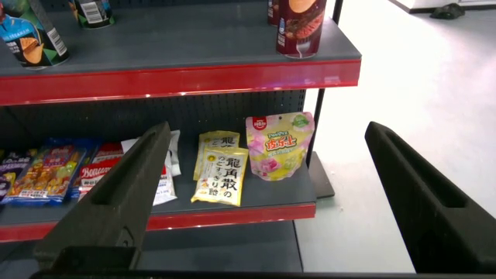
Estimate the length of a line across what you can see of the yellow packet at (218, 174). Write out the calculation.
Actual span ≈ 12.1 cm
Edges: (201, 172), (242, 178)
Span in the image = sqrt((242 - 201)^2 + (178 - 172)^2) = 41 px
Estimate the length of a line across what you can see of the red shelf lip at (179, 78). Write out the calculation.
Actual span ≈ 4.0 cm
Edges: (179, 68), (181, 95)
Span in the image = sqrt((181 - 179)^2 + (95 - 68)^2) = 27 px
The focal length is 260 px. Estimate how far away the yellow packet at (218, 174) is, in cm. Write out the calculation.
Depth = focal length * actual span / span in the image = 260 * 12.1 / 41 = 76.7 cm
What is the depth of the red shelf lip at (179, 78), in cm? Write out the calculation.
Depth = focal length * actual span / span in the image = 260 * 4.0 / 27 = 38.5 cm
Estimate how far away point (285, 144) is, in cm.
68.8
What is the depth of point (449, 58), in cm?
248.8
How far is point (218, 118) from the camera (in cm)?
87.1
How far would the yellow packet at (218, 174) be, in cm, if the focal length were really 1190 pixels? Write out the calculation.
Depth = focal length * actual span / span in the image = 1190 * 12.1 / 41 = 351.2 cm
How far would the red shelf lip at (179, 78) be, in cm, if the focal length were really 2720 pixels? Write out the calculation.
Depth = focal length * actual span / span in the image = 2720 * 4.0 / 27 = 403.0 cm
